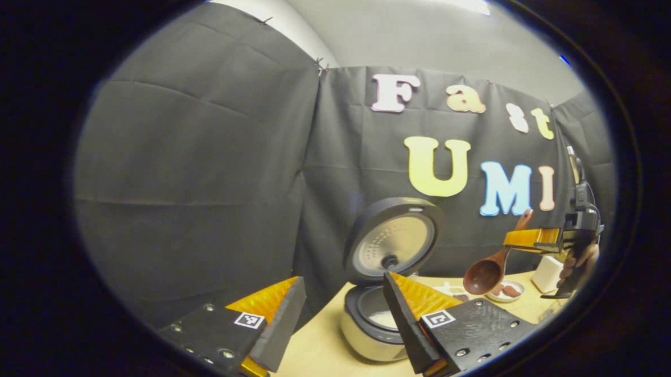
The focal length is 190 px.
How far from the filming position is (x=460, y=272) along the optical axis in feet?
2.276

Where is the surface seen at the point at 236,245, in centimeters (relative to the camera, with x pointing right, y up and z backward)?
(-39.9, -25.9, -62.1)

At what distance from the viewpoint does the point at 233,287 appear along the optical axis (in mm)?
565

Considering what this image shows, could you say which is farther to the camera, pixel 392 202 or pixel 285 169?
pixel 285 169

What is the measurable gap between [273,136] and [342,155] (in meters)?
0.381

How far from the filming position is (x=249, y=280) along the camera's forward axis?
64.7cm

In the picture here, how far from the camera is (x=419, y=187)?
2.655ft

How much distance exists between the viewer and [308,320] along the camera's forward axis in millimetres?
939

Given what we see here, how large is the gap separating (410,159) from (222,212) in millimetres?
881

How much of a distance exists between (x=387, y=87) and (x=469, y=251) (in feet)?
3.913

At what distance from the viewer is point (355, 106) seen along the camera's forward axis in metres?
1.000

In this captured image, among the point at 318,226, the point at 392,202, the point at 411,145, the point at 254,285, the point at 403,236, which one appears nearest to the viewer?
the point at 392,202

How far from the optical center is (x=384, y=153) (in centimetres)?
90.1

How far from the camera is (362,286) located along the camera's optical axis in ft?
1.385

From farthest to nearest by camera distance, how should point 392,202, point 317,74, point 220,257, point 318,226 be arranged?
1. point 317,74
2. point 318,226
3. point 220,257
4. point 392,202

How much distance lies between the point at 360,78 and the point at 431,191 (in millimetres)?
961

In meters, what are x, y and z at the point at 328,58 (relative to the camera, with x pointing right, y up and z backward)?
(-0.157, 2.654, -2.475)

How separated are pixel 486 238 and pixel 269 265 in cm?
111.8

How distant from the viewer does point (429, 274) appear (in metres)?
0.750

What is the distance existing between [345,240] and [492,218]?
0.816 meters

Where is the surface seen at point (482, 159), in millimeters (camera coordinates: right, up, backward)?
(788, 176, -733)

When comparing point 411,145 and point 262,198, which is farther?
point 411,145

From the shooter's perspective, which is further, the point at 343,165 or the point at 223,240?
the point at 343,165
